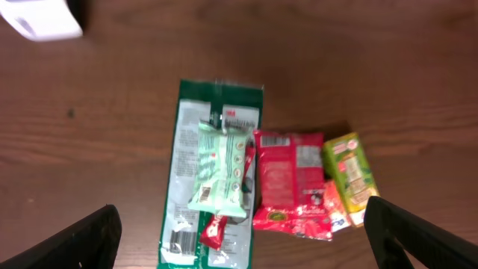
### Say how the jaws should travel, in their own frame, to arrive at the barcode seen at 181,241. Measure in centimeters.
8.1 cm left, 21.7 cm down, 18.1 cm forward

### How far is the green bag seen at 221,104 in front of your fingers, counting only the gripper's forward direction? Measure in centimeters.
30.9 cm

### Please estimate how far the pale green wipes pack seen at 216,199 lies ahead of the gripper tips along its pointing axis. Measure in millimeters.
200 mm

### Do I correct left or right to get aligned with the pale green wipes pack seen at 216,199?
left

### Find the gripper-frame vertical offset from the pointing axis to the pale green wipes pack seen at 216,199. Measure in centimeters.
15.4 cm down

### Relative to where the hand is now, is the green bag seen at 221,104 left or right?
left

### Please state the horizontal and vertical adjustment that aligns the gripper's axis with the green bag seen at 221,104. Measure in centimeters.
2.7 cm left, 5.0 cm down

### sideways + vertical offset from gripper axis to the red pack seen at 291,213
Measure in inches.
3.0 in right, 6.9 in down

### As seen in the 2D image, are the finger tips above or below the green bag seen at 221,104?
below

